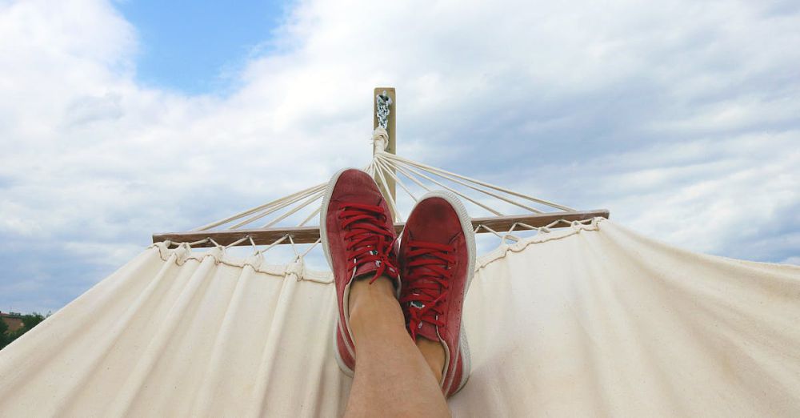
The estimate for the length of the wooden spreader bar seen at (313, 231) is 87.2 cm.
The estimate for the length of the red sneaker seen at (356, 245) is 27.6 cm.
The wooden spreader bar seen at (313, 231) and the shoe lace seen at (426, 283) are 47.9 cm apart.
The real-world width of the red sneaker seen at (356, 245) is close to 9.9 cm.
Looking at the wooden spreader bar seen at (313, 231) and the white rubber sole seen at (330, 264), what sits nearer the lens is the white rubber sole.
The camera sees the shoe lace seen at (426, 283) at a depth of 78.6 cm.
